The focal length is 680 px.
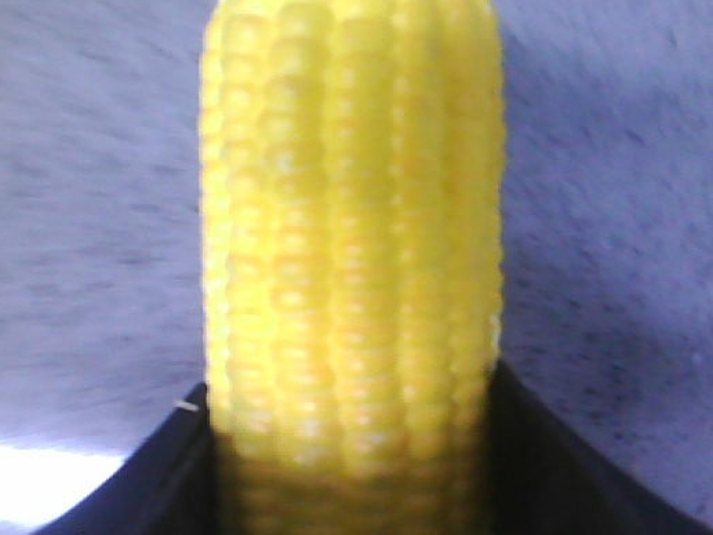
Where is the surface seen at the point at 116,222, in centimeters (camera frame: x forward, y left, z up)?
(19.5, 6.9, 1.3)

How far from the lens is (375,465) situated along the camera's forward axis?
3.52 inches

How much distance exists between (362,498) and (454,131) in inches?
1.97

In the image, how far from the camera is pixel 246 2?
0.302 ft

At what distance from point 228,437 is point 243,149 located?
0.129 feet

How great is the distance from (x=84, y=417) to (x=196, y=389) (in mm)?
104

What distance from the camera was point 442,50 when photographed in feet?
0.297

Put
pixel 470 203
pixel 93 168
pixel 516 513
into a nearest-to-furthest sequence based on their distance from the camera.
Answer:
pixel 516 513 < pixel 470 203 < pixel 93 168

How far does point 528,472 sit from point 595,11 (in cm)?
17.1

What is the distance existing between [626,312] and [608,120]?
0.191 feet

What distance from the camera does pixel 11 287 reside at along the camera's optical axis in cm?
19.1

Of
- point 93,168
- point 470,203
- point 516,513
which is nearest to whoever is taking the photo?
point 516,513

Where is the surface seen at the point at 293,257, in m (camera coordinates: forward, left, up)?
(0.089, 0.008, 0.001)

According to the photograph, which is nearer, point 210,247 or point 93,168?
point 210,247

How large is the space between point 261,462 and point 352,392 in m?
0.016

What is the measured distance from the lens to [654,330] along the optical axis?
0.677 ft

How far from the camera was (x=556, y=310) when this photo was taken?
203 millimetres

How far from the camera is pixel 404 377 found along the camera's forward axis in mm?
91

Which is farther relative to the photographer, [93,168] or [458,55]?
[93,168]

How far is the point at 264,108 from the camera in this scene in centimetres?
8.9

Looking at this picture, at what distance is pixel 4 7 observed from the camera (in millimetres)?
196

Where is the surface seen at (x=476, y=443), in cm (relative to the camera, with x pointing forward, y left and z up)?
(9.1, -1.6, -2.3)
